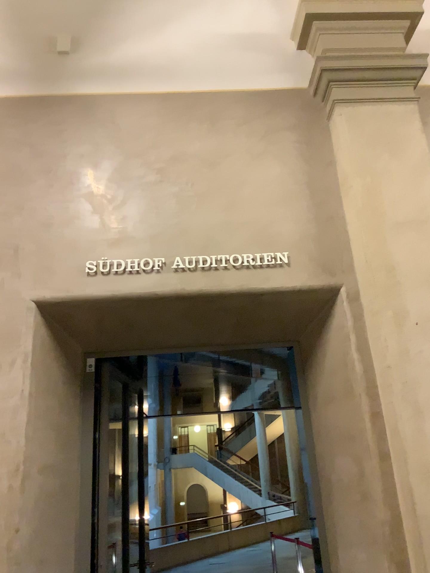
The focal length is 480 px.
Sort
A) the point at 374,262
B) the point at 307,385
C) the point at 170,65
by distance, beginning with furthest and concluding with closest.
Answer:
the point at 170,65, the point at 307,385, the point at 374,262

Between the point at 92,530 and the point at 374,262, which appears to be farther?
the point at 92,530

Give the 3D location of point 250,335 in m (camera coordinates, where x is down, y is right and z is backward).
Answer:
(0.37, 0.25, -3.20)

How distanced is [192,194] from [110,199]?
522 millimetres

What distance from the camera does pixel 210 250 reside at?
2.90m

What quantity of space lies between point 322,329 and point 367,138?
1240 millimetres

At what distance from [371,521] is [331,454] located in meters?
0.46

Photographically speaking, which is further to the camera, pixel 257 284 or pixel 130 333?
pixel 130 333

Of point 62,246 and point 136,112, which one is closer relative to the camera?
point 62,246

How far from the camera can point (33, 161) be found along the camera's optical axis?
3.08 meters

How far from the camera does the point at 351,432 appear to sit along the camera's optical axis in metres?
2.66

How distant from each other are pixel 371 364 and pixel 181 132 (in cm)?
192

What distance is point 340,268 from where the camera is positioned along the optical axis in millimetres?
2889

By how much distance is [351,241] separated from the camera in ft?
9.29

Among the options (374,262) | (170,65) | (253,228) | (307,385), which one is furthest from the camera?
(170,65)

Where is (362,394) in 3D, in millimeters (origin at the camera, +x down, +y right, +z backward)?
(620, 812, -2605)

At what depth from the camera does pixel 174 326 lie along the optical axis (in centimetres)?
305

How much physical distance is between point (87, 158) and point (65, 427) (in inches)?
66.6

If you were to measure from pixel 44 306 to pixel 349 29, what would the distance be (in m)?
2.74

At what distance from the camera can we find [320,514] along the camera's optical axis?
9.54 feet

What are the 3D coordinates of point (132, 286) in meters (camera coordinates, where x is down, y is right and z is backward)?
(0.04, -0.48, -2.78)

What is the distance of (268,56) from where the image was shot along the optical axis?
3484mm

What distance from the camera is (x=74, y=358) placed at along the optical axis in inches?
123
